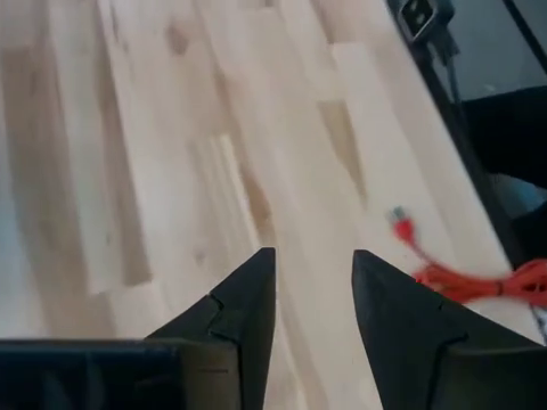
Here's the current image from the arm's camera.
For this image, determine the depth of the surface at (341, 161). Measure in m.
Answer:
0.362m.
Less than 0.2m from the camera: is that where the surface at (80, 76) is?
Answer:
No.
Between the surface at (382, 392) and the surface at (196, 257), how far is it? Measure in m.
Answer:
0.236m.
